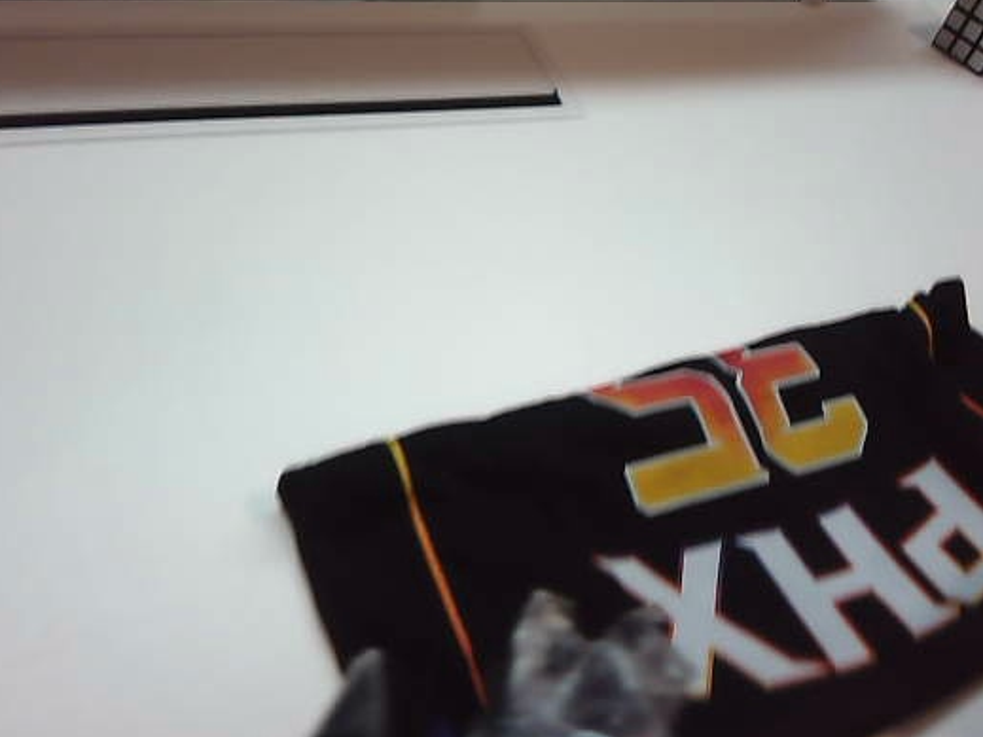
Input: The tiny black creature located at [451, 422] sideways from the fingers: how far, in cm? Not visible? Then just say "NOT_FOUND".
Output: NOT_FOUND
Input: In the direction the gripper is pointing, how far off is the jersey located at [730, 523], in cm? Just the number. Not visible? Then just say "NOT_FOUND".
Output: 25.5
